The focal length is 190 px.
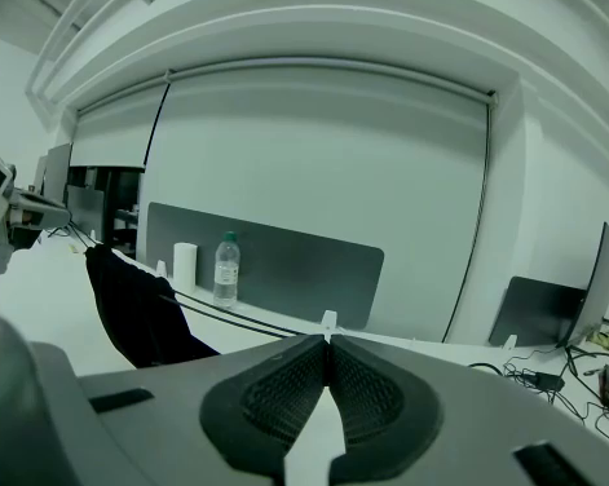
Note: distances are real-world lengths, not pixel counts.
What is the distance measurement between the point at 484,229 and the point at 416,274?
1.123ft

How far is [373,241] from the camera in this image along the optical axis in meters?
0.731

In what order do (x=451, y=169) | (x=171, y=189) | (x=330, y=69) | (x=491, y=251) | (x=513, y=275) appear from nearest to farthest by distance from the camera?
(x=513, y=275), (x=491, y=251), (x=451, y=169), (x=330, y=69), (x=171, y=189)

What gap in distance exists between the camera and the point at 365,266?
0.484 metres

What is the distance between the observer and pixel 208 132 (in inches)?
33.75

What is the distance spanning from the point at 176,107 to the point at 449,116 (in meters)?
1.393

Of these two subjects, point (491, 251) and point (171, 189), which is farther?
point (171, 189)

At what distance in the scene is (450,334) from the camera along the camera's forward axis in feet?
2.213

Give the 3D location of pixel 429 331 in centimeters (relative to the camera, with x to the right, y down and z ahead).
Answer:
(53.9, 39.7, 71.1)

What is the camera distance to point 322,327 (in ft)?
1.718

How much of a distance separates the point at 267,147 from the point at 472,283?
40.64 inches

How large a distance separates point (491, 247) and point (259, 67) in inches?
51.45

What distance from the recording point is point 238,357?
0.258ft

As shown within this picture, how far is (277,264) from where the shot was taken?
535mm

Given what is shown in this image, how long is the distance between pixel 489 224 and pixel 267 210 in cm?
91.2

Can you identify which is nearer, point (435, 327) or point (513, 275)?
point (513, 275)

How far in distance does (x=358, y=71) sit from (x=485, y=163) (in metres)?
0.685

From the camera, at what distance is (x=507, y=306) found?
0.400m

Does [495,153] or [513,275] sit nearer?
[513,275]

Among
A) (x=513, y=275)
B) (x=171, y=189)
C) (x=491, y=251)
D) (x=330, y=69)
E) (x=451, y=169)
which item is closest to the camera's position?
(x=513, y=275)

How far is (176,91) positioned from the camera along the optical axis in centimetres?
89.8

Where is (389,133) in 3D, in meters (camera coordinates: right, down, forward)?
(0.331, -0.441, 0.673)

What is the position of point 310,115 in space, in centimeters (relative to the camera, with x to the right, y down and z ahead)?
(1.5, -53.5, 73.9)
